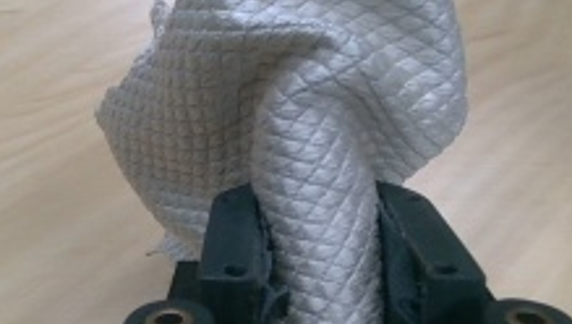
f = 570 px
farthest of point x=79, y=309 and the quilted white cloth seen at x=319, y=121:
point x=79, y=309
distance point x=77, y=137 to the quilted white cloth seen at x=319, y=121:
0.15 m
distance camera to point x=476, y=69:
0.23 m
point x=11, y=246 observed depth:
0.18 m
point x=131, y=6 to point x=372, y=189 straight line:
0.19 m
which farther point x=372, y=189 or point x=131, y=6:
point x=131, y=6
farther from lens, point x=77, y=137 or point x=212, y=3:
point x=77, y=137
